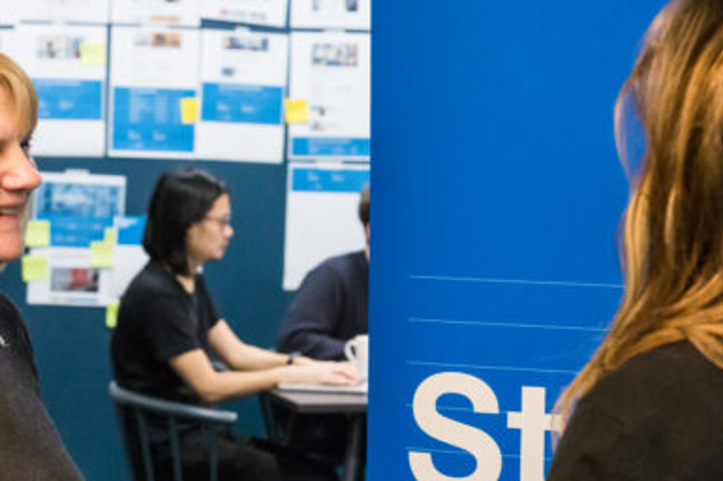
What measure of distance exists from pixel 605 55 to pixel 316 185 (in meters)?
3.34

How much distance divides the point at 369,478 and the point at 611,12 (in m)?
0.69

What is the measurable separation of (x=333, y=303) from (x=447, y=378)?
264cm

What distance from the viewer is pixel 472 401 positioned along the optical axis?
66.5 inches

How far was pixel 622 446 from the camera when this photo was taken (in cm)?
87

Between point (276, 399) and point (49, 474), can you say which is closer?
point (49, 474)

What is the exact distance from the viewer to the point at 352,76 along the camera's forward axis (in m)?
4.94

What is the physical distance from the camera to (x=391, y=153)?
5.54 ft

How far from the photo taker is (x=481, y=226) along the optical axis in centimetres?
167

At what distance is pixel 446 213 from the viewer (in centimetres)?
168

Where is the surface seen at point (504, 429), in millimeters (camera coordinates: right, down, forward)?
(187, 247, 1671)

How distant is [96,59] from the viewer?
481 cm

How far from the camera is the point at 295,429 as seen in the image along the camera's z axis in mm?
4334

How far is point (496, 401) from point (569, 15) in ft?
1.66

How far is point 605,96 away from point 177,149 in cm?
341

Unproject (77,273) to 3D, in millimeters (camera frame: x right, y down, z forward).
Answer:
(-1076, 125, 4800)

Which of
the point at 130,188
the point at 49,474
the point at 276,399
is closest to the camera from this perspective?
the point at 49,474

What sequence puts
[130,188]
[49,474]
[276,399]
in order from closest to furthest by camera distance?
[49,474], [276,399], [130,188]

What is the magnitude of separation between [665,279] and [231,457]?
10.0ft

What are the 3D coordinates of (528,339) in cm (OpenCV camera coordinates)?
(22, 13, 166)

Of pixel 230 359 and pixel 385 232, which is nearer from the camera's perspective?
pixel 385 232

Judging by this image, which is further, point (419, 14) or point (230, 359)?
point (230, 359)

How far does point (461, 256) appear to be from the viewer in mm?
1678
